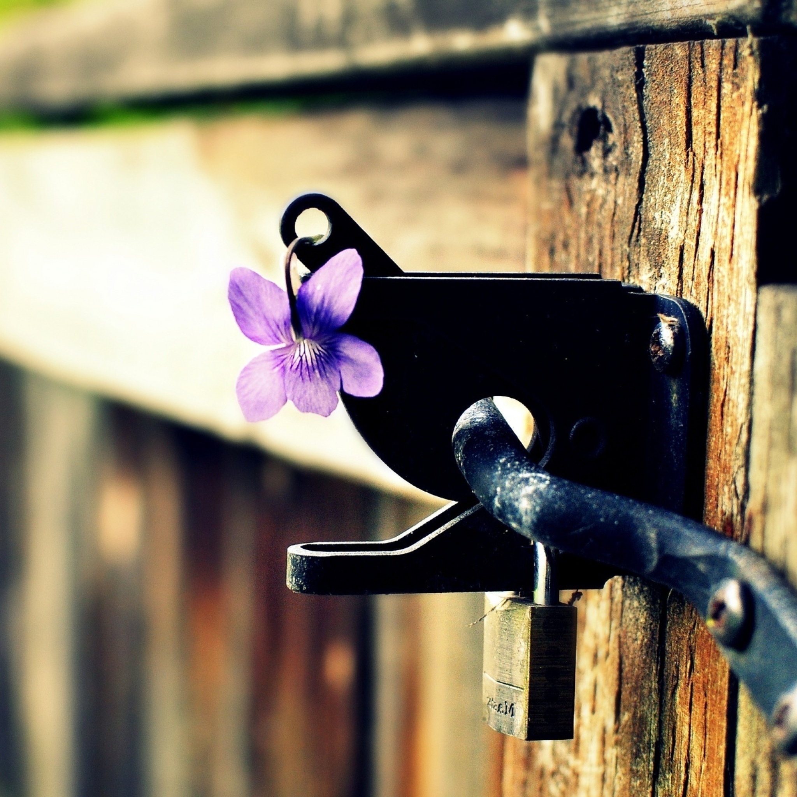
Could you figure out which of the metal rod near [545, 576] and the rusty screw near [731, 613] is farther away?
the metal rod
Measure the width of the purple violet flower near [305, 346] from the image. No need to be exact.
Roughly 1 inch.
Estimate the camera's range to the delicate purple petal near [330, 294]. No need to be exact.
That's 9 inches.
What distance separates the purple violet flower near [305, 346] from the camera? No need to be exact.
Approximately 9 inches.
